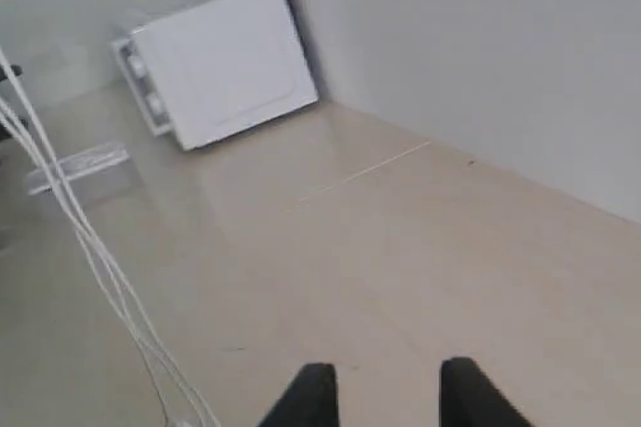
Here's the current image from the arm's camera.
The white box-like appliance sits 1.23 m from the camera.
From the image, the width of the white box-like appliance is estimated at 0.30 m.
